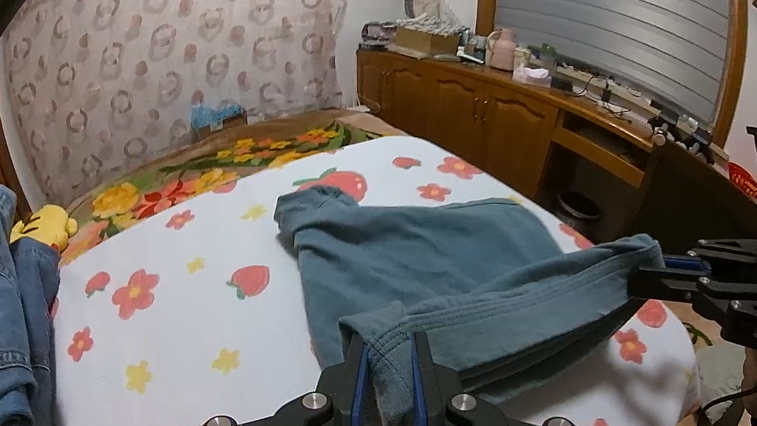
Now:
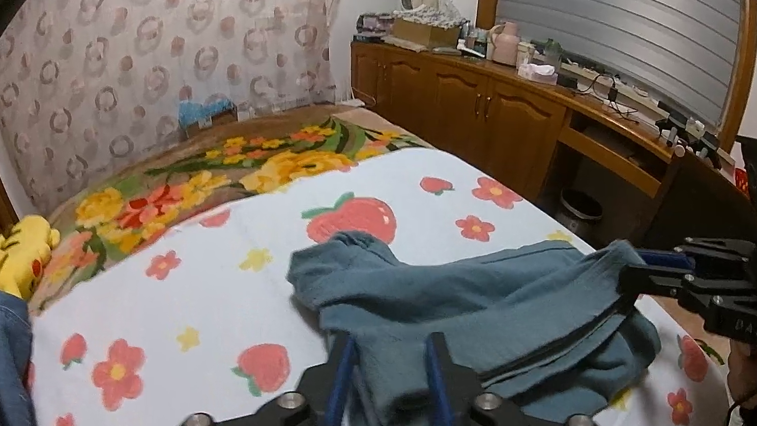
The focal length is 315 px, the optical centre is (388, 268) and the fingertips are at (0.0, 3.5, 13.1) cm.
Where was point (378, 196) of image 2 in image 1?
[356, 170]
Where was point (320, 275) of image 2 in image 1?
[297, 211]
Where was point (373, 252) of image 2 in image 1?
[341, 201]
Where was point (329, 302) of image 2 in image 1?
[300, 227]
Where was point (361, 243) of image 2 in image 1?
[332, 194]
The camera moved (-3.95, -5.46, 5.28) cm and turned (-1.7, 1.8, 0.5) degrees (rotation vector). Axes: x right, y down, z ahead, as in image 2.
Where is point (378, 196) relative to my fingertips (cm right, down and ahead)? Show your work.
Match in image 1: (356, 170)
Lens distortion: too large to triangulate
Depth by eye ≈ 29.4 cm
Right of the camera = (x - centre x) * depth / focal length = (378 - 388) * 29.4 / 315 = -0.9 cm
Down from the camera = (y - centre y) * depth / focal length = (196 - 268) * 29.4 / 315 = -6.7 cm
Offset = (right, down, depth) - fingertips = (-0.9, -6.7, 29.4) - (0.0, 3.5, 13.1) = (-0.9, -10.2, 16.3) cm
If I closed now, would that point be between the fingertips? no
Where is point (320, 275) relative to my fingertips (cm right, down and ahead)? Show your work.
Match in image 1: (297, 211)
Lens distortion: small
Corrected for the turn = (297, 211) rotated by (1.7, -1.8, -0.5) degrees = (285, 202)
Shift in y = 202 - 275 = -73 px
Pixels from centre = 202 - 268 = -66 px
Depth = (focal length * move down - pixels from centre * move ahead) / shift = (315 * (-5.46) - (-66) * 5.28) / (-73) = (-1719.9 - (-348.48)) / (-73) = -1371.42 / (-73) = 18.8 cm
Right of the camera = (x - centre x) * depth / focal length = (320 - 388) * 18.8 / 315 = -4.1 cm
Down from the camera = (y - centre y) * depth / focal length = (275 - 268) * 18.8 / 315 = 0.4 cm
Offset = (right, down, depth) - fingertips = (-4.1, 0.4, 18.8) - (0.0, 3.5, 13.1) = (-4.1, -3.1, 5.7) cm
If I closed now, would that point be between the fingertips? no
